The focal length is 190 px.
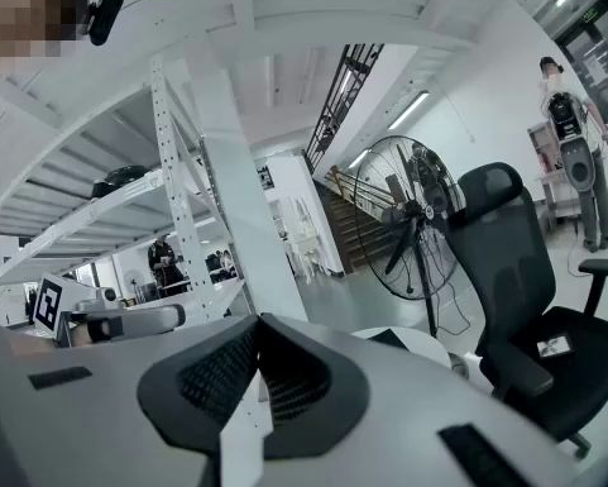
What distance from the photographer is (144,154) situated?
2.544 ft

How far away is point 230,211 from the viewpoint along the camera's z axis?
88.0cm

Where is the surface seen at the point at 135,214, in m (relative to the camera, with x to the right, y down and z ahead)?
(-0.665, -0.103, 0.572)

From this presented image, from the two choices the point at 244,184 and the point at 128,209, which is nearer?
the point at 128,209

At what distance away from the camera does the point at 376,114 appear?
3038 millimetres

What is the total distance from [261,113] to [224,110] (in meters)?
6.189

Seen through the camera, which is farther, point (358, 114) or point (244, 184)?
point (358, 114)

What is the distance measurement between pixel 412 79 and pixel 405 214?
3046mm

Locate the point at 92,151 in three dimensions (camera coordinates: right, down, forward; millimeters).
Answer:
(-1001, -430, 503)

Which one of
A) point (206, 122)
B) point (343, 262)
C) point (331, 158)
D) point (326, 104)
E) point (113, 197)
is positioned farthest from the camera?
point (331, 158)

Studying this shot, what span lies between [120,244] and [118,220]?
55.4 centimetres

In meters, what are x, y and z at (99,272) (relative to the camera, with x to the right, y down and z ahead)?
(-5.973, 1.093, 3.705)

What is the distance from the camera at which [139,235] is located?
0.901 meters

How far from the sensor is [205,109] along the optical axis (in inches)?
33.38

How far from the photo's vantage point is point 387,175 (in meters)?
0.840

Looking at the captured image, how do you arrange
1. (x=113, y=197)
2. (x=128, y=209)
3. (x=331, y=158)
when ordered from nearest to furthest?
(x=113, y=197), (x=128, y=209), (x=331, y=158)

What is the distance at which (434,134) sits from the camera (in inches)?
121.23

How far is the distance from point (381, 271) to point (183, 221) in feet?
2.430

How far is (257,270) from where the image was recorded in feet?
2.998

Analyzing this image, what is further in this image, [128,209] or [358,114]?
[358,114]

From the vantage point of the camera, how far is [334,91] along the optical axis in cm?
365.9

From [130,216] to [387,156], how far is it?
3.824 feet

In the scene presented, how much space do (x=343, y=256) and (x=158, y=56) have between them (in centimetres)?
310.6
